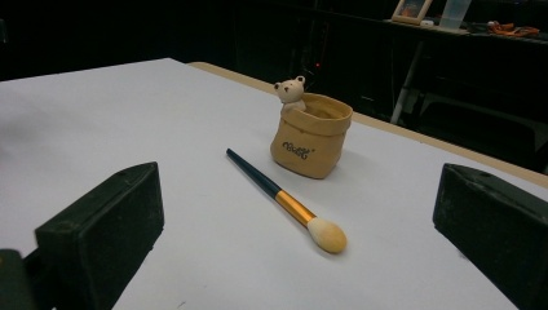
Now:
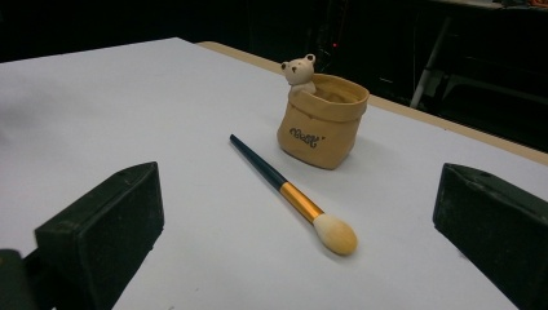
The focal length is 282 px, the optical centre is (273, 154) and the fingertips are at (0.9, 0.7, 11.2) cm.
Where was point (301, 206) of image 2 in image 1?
[295, 211]
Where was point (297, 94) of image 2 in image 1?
[289, 111]
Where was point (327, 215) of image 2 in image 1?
[319, 218]
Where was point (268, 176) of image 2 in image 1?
[263, 185]
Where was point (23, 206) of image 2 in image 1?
[26, 213]
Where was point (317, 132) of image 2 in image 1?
[307, 145]
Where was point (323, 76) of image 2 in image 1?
[312, 96]
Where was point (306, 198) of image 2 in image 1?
[300, 204]
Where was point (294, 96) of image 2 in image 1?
[286, 113]
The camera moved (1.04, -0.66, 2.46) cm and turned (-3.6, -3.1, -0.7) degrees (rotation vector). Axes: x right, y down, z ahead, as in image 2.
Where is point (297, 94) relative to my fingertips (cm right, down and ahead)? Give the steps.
In image 1: (289, 111)
Lens distortion: small
With the camera's turn undone = (289, 111) rotated by (3.6, 3.1, 0.7) degrees = (305, 93)
Shift in x = 305 - 297 = 8 px, too small to triangulate
Depth ~ 27.1 cm
Right of the camera = (x - centre x) * depth / focal length = (297 - 273) * 27.1 / 282 = 2.3 cm
Down from the camera = (y - centre y) * depth / focal length = (94 - 154) * 27.1 / 282 = -5.8 cm
From the fingertips = (right, down, depth) - fingertips = (2.3, -5.8, 27.1) - (0.9, 0.7, 11.2) = (1.4, -6.5, 15.9) cm
Would the fingertips close on that exact spot? no
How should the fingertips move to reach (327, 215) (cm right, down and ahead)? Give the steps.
In image 1: (319, 218)
Lens distortion: small
With the camera's turn undone = (319, 218) rotated by (3.6, 3.1, 0.7) degrees = (333, 201)
Shift in y = 201 - 215 = -14 px
Pixels from centre = 201 - 154 = 47 px
Depth = (focal length * move down - pixels from centre * move ahead) / shift = (282 * (-0.66) - 47 * 2.46) / (-14) = (-186.12 - 115.62) / (-14) = -301.74 / (-14) = 21.6 cm
Right of the camera = (x - centre x) * depth / focal length = (327 - 273) * 21.6 / 282 = 4.1 cm
Down from the camera = (y - centre y) * depth / focal length = (215 - 154) * 21.6 / 282 = 4.7 cm
From the fingertips = (right, down, depth) - fingertips = (4.1, 4.7, 21.6) - (0.9, 0.7, 11.2) = (3.2, 4.0, 10.4) cm
Would the fingertips close on that exact spot? no
